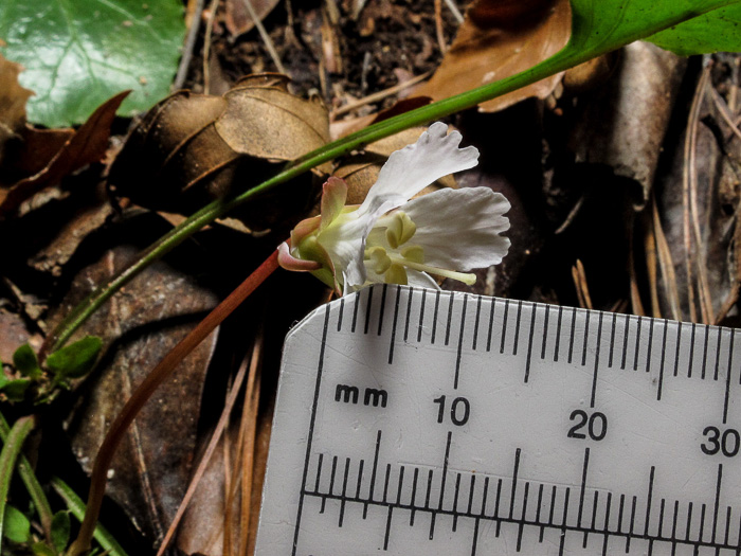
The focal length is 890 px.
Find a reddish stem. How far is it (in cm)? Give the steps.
Position in the image: (147, 394)
Opposite edges: (67, 553), (276, 250)
Apparent size = sqrt((276 - 67)**2 + (553 - 250)**2) = 368 px
Actual size ~ 2.7 cm
Depth = focal length * actual size / apparent size = 890 * 2.7 / 368 = 6.5 cm
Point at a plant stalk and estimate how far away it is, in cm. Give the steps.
Position in the image: (287, 176)
Opposite edges: (41, 350), (571, 57)
Apparent size = sqrt((571 - 41)**2 + (350 - 57)**2) = 606 px
Actual size ~ 4.8 cm
Depth = focal length * actual size / apparent size = 890 * 4.8 / 606 = 7.0 cm
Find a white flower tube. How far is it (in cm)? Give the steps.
Position in the image: (403, 223)
Opposite edges: (278, 259), (503, 196)
Apparent size = sqrt((503 - 278)**2 + (259 - 196)**2) = 234 px
Actual size ~ 1.6 cm
Depth = focal length * actual size / apparent size = 890 * 1.6 / 234 = 6.1 cm
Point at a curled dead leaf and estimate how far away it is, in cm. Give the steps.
Position in the image: (221, 150)
Opposite edges: (111, 172), (327, 129)
Apparent size = sqrt((327 - 111)**2 + (172 - 129)**2) = 220 px
Actual size ~ 1.8 cm
Depth = focal length * actual size / apparent size = 890 * 1.8 / 220 = 7.3 cm
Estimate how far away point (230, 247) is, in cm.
7.9
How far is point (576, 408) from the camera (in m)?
0.07
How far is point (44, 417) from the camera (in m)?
0.08
